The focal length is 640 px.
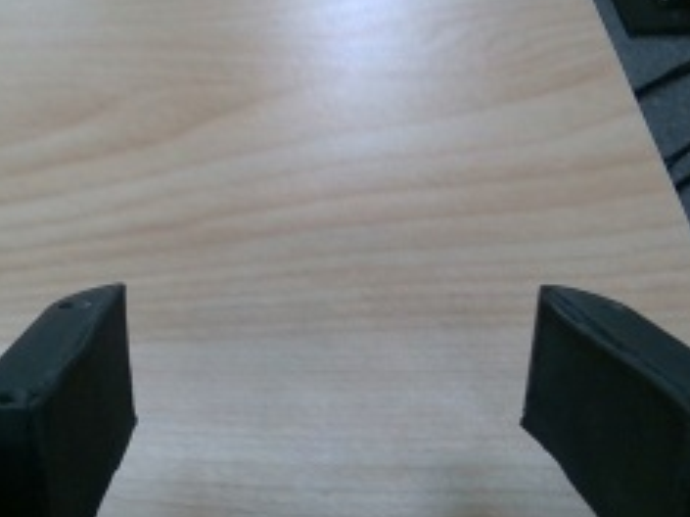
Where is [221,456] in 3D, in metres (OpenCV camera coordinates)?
(-0.025, 0.040, 0.125)

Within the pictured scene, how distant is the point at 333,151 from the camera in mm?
173

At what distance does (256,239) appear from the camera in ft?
0.513

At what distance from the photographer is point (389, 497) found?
0.121 m

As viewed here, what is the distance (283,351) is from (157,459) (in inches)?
1.38

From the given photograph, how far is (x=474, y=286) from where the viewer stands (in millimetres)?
150

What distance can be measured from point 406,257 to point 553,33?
0.315 feet

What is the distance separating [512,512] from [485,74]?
123 mm

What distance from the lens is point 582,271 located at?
6.01 inches

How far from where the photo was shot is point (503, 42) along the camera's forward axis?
7.86 inches

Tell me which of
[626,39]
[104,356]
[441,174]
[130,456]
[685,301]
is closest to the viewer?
[104,356]

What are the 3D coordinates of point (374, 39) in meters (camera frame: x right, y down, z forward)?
(0.008, -0.067, 0.201)

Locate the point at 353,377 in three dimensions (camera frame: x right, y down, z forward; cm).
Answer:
(0.2, 2.5, 13.6)

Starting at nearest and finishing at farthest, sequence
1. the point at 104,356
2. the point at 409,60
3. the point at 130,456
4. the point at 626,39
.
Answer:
1. the point at 104,356
2. the point at 130,456
3. the point at 409,60
4. the point at 626,39

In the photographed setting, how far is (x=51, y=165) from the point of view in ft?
0.557

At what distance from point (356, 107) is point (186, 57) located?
0.188 ft

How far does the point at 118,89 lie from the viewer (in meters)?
0.188

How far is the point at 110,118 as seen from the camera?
0.592ft

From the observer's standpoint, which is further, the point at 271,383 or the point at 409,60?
the point at 409,60

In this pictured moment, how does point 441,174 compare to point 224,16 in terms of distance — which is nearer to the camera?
point 441,174

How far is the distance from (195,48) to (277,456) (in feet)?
0.435

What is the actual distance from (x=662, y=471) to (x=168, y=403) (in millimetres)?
92

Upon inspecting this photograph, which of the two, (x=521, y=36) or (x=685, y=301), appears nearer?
(x=685, y=301)
